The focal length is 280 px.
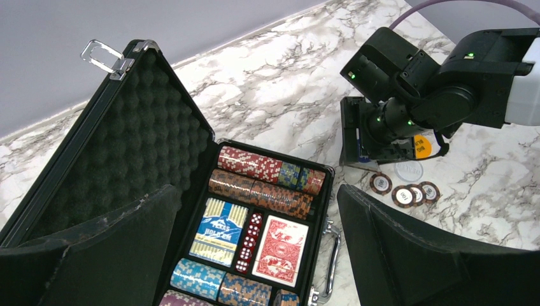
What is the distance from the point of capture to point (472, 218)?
467 millimetres

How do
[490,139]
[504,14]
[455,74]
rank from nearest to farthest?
[455,74] < [490,139] < [504,14]

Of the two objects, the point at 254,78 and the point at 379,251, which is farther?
the point at 254,78

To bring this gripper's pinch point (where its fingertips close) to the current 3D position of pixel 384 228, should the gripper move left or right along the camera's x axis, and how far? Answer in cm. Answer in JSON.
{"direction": "right", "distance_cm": 4.5}

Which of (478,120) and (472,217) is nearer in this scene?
(478,120)

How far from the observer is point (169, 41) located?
0.541m

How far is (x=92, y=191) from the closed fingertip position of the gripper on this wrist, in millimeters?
212

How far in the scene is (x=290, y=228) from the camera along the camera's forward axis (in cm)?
42.8

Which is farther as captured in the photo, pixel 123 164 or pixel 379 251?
pixel 123 164

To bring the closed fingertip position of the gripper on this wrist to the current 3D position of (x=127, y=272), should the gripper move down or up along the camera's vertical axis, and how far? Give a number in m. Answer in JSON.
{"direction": "down", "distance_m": 0.022}

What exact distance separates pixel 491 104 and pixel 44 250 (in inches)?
12.27

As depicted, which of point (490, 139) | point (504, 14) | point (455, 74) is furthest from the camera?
point (504, 14)

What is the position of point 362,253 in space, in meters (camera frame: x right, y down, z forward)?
(0.037, 0.040, 0.114)

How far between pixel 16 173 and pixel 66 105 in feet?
0.482

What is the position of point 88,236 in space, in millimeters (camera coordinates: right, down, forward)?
(-53, 23, 79)

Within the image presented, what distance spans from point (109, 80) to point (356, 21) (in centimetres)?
58.1

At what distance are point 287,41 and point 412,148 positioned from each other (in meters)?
0.370

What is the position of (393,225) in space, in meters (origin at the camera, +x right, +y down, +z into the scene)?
(0.039, 0.022, 0.088)

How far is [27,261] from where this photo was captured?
0.056 metres

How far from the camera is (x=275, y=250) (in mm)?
413

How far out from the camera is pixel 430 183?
49.0cm

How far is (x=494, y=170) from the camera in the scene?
0.505 meters

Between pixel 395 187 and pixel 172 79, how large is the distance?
0.402m

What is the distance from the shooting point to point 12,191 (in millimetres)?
465

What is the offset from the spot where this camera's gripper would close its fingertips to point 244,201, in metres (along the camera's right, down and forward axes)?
(-0.038, 0.052, 0.286)

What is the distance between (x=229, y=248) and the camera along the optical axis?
411 mm

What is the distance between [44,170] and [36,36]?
0.305m
